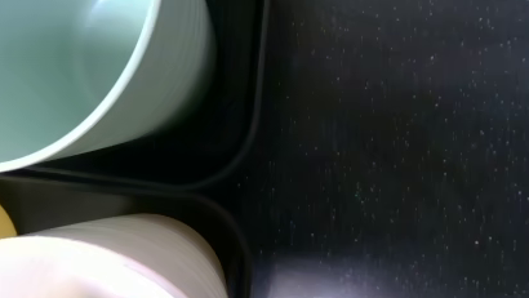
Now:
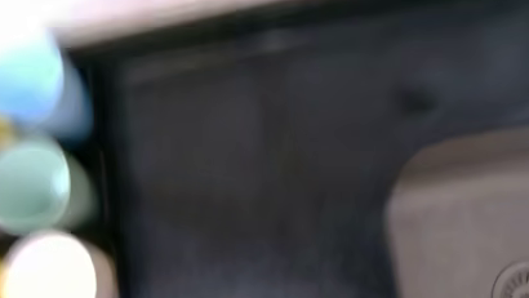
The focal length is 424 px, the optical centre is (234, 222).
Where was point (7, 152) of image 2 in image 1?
out of view
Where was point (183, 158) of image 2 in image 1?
[510, 14]
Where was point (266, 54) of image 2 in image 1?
out of view
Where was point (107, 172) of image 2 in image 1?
[279, 3]
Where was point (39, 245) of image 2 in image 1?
[61, 247]
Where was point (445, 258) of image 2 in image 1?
out of view
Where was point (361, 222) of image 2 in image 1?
out of view
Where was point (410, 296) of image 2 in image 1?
out of view
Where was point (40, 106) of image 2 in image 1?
out of view
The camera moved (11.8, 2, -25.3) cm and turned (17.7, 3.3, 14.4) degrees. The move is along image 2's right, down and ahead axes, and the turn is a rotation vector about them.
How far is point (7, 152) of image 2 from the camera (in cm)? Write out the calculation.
Match in image 1: out of view, so can't triangulate
Depth ≈ 34.3 cm
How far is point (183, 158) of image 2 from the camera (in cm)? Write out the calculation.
Match in image 1: (510, 14)
Lens distortion: small
With the camera's turn undone = (510, 14) rotated by (-17.7, -3.3, -14.4) degrees = (413, 113)
Shift in x = 413 − 183 = 230 px
Pixels from centre = 413 − 234 = 179 px
Depth = (focal length × move right − pixels from centre × move ahead) ÷ shift = (424 × 11.8 − 179 × (-25.3)) ÷ 230 = (5003.2 − (-4528.7)) ÷ 230 = 9531.9 ÷ 230 = 41.4 cm
